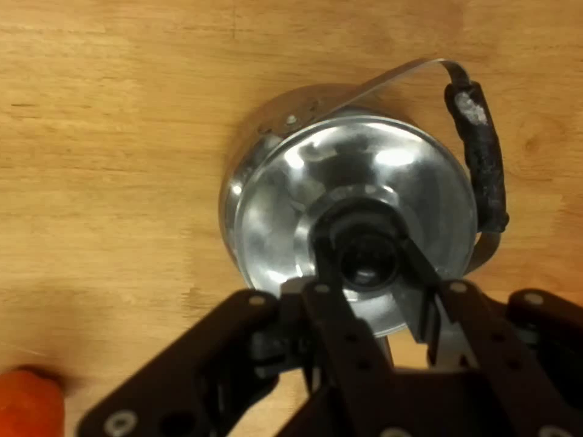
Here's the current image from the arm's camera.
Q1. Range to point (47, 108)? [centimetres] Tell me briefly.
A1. Point (47, 108) has a depth from the camera of 23.8 centimetres.

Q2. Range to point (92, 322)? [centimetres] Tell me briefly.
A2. Point (92, 322) has a depth from the camera of 30.4 centimetres.

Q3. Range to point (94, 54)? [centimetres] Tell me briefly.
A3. Point (94, 54) has a depth from the camera of 22.9 centimetres.

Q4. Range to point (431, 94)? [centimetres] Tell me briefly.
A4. Point (431, 94) has a depth from the camera of 25.4 centimetres.

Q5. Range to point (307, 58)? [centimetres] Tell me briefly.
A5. Point (307, 58) has a depth from the camera of 23.9 centimetres.

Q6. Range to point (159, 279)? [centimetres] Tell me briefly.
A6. Point (159, 279) has a depth from the camera of 29.4 centimetres.

